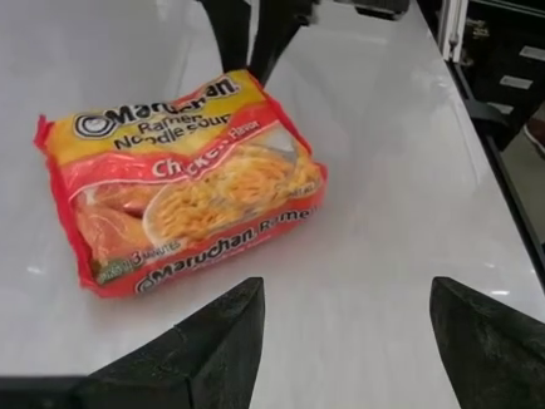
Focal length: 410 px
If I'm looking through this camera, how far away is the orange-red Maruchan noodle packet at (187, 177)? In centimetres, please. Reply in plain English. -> The estimated depth of the orange-red Maruchan noodle packet at (187, 177) from the camera is 19.8 centimetres.
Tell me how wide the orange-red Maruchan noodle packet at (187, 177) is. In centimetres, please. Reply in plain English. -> From the image, the width of the orange-red Maruchan noodle packet at (187, 177) is estimated at 12.6 centimetres.
